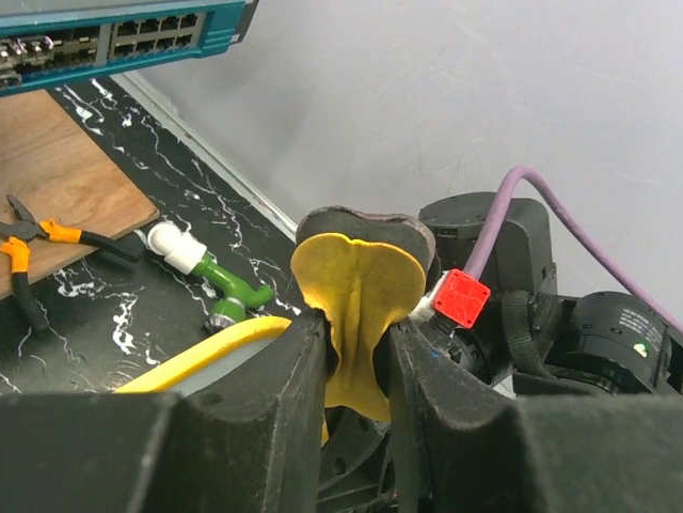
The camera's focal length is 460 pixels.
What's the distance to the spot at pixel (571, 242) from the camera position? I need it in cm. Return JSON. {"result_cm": 49.9}
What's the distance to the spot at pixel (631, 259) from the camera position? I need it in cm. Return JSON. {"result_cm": 47.5}
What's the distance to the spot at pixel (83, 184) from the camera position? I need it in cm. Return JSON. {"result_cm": 51.3}
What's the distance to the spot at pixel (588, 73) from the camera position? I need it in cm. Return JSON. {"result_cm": 39.5}
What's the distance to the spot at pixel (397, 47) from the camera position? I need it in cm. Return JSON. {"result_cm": 47.0}
